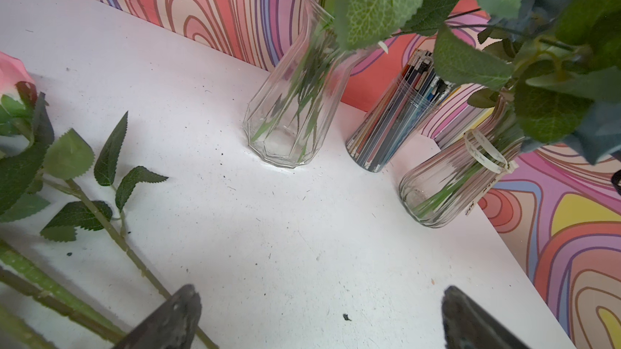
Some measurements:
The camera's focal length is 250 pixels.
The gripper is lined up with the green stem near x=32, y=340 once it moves 16 cm to the left and 6 cm down.
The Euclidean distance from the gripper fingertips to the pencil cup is 33 cm.
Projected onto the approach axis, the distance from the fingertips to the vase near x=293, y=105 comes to 22 cm.
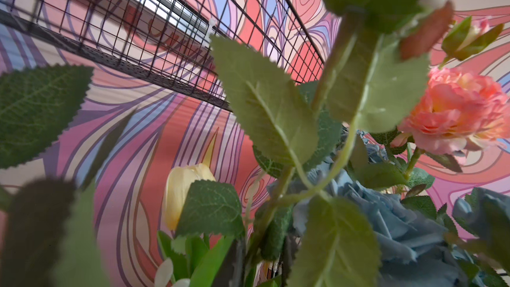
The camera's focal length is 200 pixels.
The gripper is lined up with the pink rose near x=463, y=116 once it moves 15 cm to the right and 3 cm up.
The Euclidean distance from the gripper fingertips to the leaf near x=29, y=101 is 10 cm.
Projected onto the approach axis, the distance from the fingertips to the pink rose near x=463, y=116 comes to 7 cm.
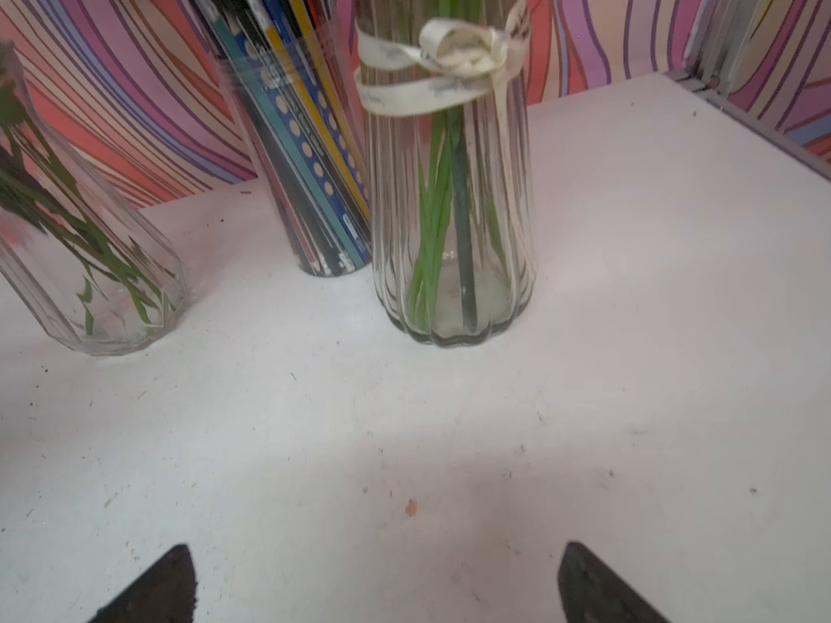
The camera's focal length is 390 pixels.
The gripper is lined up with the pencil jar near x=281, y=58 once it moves 6 cm to the left and 12 cm up.
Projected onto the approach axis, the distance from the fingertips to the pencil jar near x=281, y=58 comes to 19 cm.
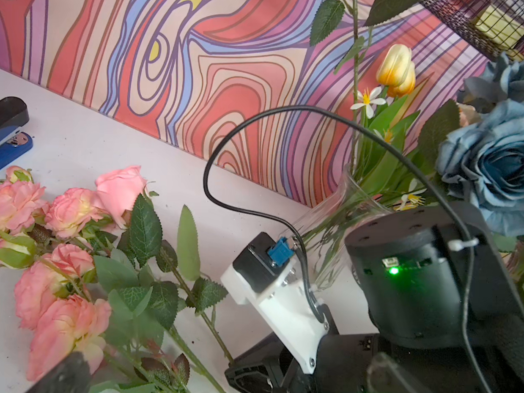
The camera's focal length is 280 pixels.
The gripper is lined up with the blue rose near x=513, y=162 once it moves 20 cm to the right and 3 cm up.
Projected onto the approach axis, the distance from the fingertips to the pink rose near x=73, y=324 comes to 10 cm.
